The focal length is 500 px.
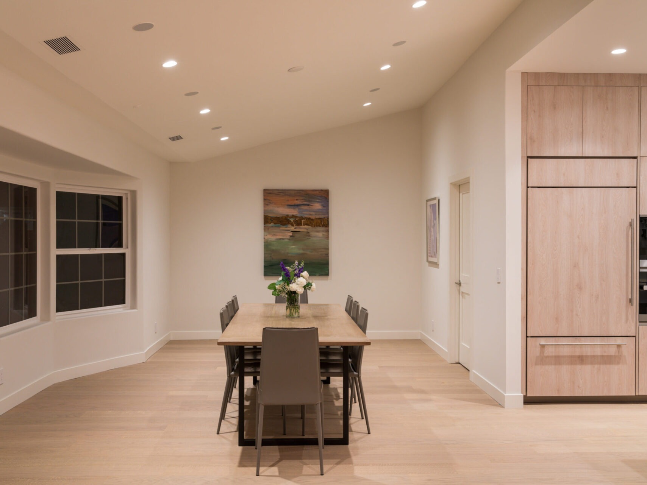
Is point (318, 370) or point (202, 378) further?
point (202, 378)

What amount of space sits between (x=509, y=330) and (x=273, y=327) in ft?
6.92

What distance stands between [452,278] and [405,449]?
290cm

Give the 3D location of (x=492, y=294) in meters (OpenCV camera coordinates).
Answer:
(1.54, 0.47, 4.56)

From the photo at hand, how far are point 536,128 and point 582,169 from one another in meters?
0.53

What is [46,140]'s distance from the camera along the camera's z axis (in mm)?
3748

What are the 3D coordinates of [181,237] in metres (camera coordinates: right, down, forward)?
(-2.09, -0.08, 7.23)

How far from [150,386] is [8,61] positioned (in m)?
3.15

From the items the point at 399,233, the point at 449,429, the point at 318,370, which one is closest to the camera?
the point at 318,370

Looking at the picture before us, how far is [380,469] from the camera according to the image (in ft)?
10.2

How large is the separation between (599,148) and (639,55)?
75cm

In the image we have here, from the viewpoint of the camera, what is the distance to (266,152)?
730 centimetres

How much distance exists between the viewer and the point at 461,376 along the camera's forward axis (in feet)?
17.5

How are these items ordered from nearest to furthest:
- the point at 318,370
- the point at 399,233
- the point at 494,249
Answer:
the point at 318,370, the point at 494,249, the point at 399,233

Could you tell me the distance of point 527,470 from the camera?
3126mm

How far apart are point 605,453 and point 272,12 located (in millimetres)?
3626

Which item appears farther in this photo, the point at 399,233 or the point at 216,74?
the point at 399,233

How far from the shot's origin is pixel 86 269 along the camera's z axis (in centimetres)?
545

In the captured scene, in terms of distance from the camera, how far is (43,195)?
4933 mm

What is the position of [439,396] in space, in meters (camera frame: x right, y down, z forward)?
(1.07, 1.43, 4.61)

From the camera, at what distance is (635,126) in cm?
433

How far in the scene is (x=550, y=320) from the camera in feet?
14.1

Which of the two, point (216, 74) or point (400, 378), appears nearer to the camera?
point (216, 74)
